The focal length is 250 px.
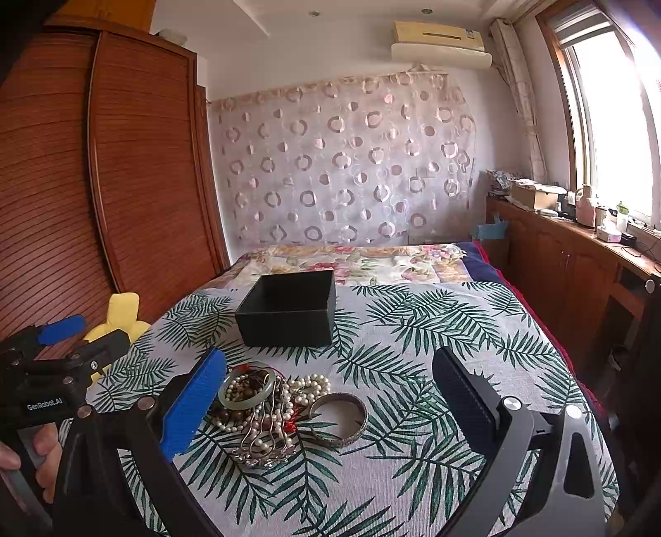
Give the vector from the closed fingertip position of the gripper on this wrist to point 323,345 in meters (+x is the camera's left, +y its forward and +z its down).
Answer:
(0.009, 0.205, 0.054)

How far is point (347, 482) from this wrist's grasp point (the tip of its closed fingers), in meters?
0.135

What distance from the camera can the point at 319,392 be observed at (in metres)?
0.254

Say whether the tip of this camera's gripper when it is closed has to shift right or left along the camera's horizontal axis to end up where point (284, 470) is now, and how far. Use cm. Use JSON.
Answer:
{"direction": "left", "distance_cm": 4.1}

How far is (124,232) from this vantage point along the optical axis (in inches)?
29.82

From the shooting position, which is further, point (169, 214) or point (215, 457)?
point (169, 214)

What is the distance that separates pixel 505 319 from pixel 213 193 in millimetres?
2446

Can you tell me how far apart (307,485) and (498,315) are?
345 mm

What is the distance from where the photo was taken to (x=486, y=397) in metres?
0.066

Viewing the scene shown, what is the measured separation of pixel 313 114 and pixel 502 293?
6.804 feet

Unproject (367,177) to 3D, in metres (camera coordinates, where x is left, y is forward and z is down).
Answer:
(-0.314, 2.004, -0.850)

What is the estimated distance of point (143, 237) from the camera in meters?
0.868

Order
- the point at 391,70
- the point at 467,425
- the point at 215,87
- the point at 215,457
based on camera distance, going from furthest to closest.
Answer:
the point at 215,87 → the point at 391,70 → the point at 215,457 → the point at 467,425

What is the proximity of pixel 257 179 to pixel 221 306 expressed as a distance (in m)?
1.964

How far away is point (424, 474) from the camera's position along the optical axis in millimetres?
154

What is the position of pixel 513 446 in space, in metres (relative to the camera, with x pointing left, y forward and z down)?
(-0.049, 0.043, 0.045)

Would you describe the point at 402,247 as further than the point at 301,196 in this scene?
No

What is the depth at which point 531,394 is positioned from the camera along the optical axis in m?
0.191

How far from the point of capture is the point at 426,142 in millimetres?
1778

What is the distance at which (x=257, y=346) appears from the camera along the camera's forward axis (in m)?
0.345

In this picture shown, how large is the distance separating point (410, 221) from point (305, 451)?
7.029ft

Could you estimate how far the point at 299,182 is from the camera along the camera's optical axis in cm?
209.9

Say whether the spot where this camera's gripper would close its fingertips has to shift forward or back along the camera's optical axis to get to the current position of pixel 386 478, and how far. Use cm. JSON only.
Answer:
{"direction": "forward", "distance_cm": 2.9}

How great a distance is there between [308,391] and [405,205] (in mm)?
2056

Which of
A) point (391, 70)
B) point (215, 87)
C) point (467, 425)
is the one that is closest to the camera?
point (467, 425)

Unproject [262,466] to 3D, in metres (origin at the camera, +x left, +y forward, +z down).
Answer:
(0.059, 0.174, 0.167)

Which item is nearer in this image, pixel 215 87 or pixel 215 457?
pixel 215 457
